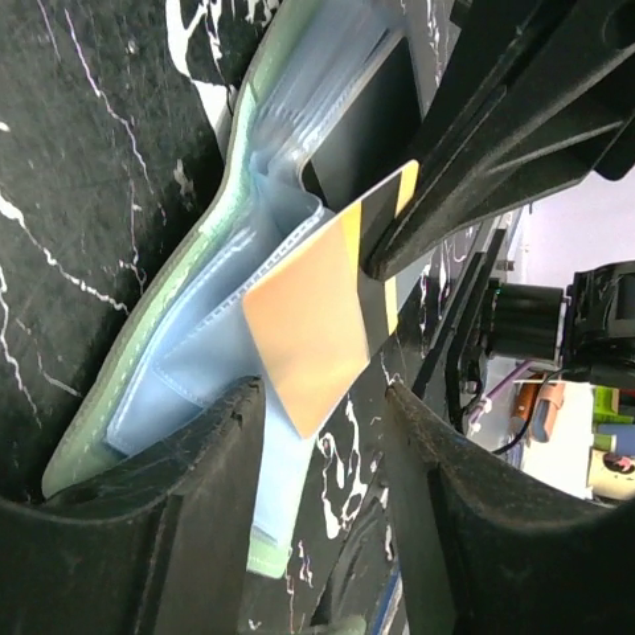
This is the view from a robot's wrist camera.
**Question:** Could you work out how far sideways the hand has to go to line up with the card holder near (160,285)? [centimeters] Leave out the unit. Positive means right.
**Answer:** -3.2

